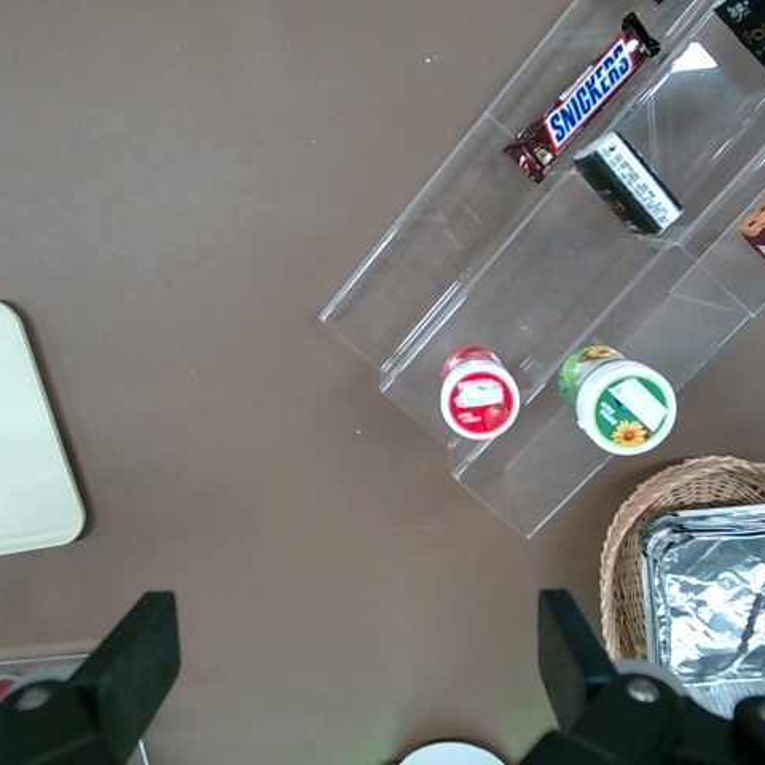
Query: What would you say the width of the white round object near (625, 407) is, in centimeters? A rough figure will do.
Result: about 6 cm
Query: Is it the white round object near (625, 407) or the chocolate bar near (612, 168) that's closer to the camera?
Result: the white round object
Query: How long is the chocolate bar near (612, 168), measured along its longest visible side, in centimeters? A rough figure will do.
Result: about 8 cm
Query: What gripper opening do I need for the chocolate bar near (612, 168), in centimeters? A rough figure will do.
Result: about 4 cm
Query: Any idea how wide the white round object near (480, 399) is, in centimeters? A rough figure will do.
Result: about 5 cm
